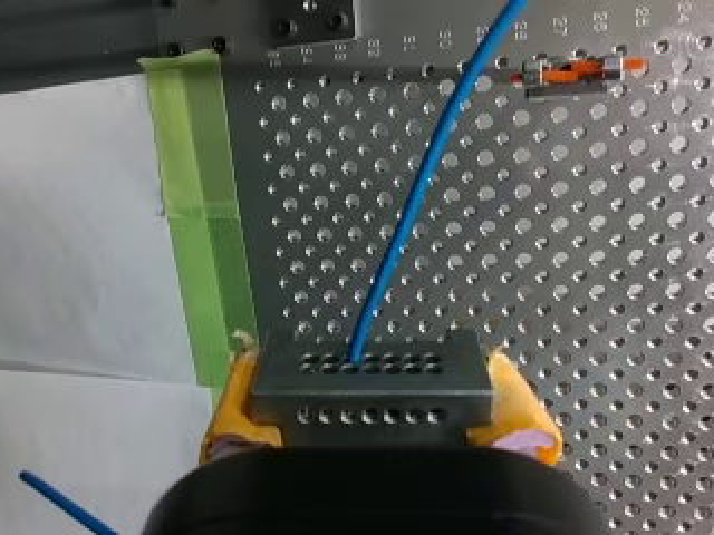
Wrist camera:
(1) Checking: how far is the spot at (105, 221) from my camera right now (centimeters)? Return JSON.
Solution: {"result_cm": 45.4}
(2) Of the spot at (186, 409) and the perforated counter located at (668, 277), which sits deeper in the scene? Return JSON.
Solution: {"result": "spot at (186, 409)"}
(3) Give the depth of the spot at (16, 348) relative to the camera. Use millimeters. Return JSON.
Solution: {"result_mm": 508}
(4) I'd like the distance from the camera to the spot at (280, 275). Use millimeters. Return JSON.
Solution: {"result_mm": 431}
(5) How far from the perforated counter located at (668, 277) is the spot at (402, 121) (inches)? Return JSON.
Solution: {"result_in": 6.8}
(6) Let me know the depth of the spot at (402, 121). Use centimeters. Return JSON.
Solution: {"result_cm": 38.8}
